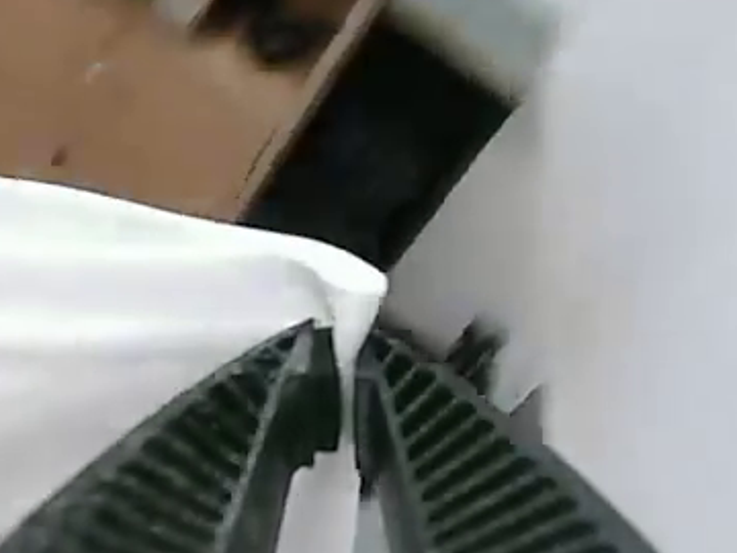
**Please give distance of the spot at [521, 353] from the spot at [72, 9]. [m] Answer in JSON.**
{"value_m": 0.741}

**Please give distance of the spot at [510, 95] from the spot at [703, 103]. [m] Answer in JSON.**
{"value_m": 0.280}

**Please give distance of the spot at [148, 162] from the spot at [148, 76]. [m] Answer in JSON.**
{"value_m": 0.110}

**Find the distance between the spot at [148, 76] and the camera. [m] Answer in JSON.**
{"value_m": 1.062}

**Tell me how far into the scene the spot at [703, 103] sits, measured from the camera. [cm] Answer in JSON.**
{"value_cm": 108.1}

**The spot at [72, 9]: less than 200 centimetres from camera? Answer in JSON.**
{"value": true}

